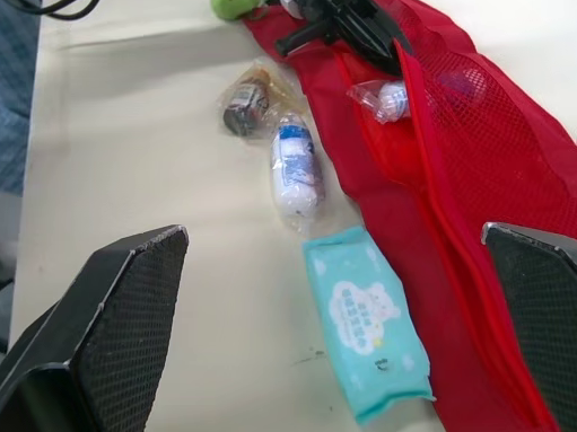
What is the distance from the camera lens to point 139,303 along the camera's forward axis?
7.4 cm

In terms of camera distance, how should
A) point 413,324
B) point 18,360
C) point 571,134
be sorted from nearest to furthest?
1. point 18,360
2. point 413,324
3. point 571,134

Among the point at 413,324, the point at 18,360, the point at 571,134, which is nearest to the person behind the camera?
the point at 18,360

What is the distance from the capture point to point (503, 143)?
0.966ft

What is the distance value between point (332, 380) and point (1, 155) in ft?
2.406

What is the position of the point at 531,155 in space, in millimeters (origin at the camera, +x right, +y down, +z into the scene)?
(160, -40, 288)

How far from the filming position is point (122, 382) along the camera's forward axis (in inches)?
2.64

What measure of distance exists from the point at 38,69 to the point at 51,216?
0.572ft

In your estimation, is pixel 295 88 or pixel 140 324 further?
pixel 295 88

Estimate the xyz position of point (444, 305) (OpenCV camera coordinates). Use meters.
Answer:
(0.084, 0.048, 0.238)

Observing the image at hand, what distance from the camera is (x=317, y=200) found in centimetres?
28.5

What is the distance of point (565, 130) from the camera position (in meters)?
0.310

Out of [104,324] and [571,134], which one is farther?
[571,134]

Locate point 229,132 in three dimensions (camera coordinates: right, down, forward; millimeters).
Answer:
(-44, -63, 333)

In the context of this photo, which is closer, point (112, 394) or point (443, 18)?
point (112, 394)

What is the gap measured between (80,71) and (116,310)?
386 millimetres

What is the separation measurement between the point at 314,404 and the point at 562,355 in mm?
158

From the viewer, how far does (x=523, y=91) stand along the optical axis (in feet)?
1.089

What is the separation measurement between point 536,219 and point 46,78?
1.310 ft

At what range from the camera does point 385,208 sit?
0.915 ft

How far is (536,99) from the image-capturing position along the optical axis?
34.6 cm

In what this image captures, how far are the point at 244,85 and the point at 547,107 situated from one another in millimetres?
239

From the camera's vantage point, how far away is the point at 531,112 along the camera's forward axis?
31.1 cm
